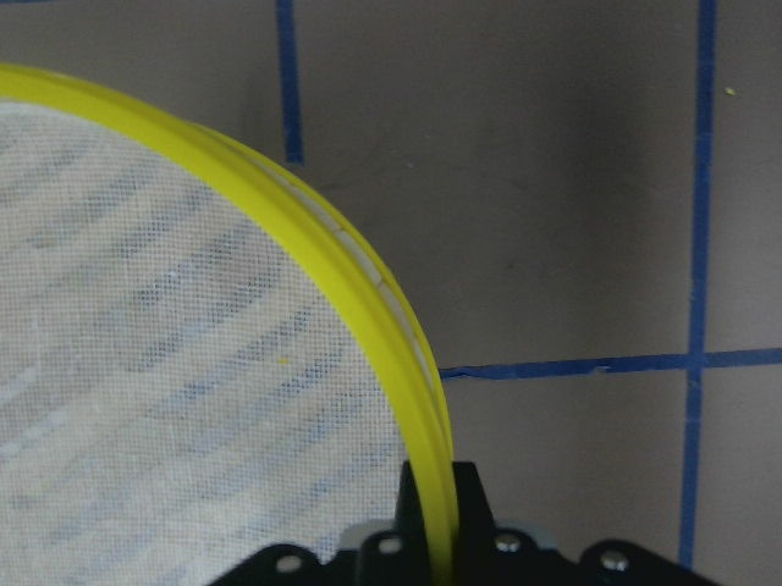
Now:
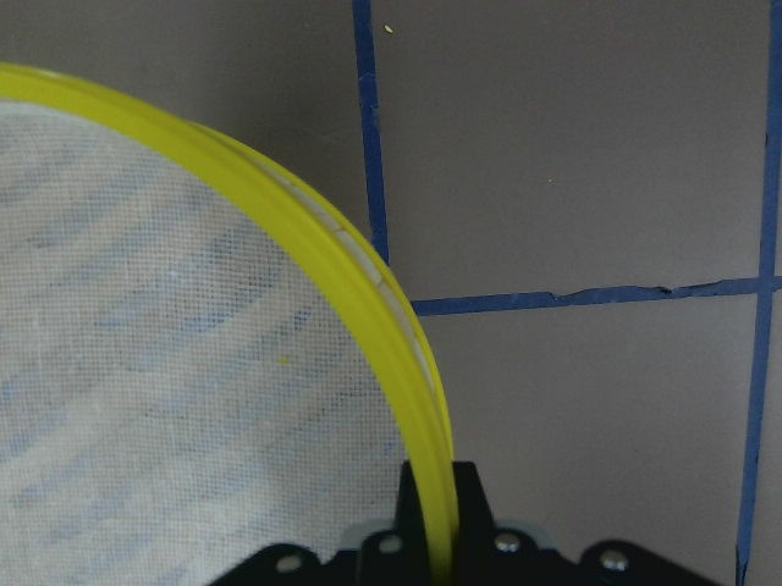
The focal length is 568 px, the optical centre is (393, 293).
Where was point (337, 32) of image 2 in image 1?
[677, 93]
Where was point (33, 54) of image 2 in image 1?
[382, 114]
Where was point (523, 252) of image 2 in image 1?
out of view
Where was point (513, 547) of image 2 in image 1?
on the gripper
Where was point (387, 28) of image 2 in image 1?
[729, 91]
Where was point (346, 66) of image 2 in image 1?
[682, 126]
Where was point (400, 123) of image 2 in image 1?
[729, 180]
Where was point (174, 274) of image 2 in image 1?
moved
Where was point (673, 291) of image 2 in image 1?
out of view
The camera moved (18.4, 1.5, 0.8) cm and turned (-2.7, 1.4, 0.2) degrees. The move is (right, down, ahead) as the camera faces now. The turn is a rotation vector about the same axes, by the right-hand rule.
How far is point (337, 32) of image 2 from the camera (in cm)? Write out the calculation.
Match in image 1: (677, 93)
Lens distortion: small
With the camera's turn undone = (677, 93) rotated by (2.7, -1.4, -0.2) degrees = (664, 64)
Disparity in x = 664 - 337 = 327 px
Pixels from centre = 664 - 393 = 271 px
Depth = (focal length * move right - pixels from centre * move ahead) / disparity = (568 * 18.4 - 271 * 0.8) / 327 = (10451.2 - 216.8) / 327 = 10234.4 / 327 = 31.3 cm
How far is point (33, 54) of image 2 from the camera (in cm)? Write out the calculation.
Match in image 1: (382, 114)
Lens distortion: small
With the camera's turn undone = (382, 114) rotated by (2.7, -1.4, -0.2) degrees = (367, 84)
Disparity in x = 367 - 33 = 334 px
Pixels from centre = 367 - 393 = -26 px
Depth = (focal length * move right - pixels from centre * move ahead) / disparity = (568 * 18.4 - (-26) * 0.8) / 334 = (10451.2 - (-20.8)) / 334 = 10472 / 334 = 31.4 cm
